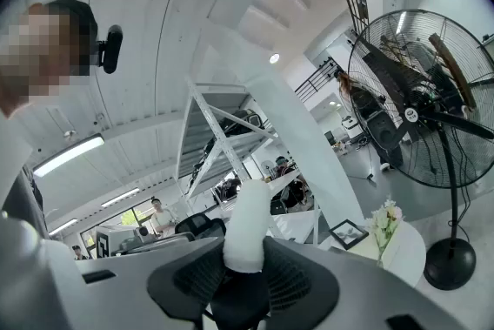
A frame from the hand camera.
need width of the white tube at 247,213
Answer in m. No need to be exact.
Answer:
0.03
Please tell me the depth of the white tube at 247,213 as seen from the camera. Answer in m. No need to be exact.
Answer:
0.11
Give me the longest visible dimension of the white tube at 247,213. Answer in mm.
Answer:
82
